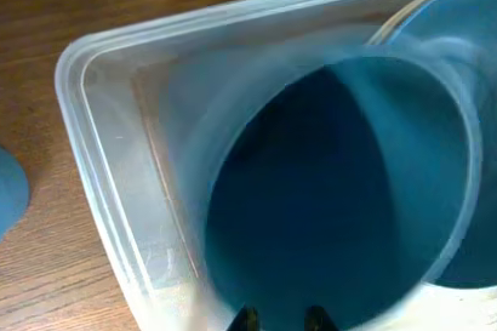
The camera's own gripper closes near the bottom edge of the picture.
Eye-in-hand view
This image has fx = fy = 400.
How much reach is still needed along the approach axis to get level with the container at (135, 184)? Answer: 17.0 cm
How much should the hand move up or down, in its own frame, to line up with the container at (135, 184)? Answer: 4.5 cm down
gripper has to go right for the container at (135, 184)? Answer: no
